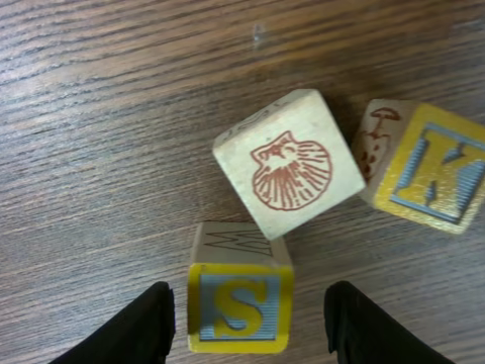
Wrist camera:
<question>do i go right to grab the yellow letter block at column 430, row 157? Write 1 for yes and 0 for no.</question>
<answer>1</answer>
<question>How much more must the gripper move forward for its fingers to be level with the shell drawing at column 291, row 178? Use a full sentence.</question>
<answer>The shell drawing at column 291, row 178 lies ahead of the gripper tips, along the gripper axis, by 6mm.</answer>
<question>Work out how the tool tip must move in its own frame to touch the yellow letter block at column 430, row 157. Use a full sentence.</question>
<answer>The TCP reaches the yellow letter block at column 430, row 157 after a tool-frame translation of 46mm to the right, 41mm up and 9mm forward.</answer>
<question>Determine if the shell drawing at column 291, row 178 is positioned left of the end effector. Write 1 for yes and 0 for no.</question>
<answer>0</answer>
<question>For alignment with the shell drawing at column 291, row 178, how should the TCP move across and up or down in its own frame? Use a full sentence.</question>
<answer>Aligning the claw with the shell drawing at column 291, row 178 in the tool frame takes 10mm to the right and 36mm up.</answer>
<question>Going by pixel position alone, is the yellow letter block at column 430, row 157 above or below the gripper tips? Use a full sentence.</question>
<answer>The yellow letter block at column 430, row 157 appears above the gripper tips in the image.</answer>
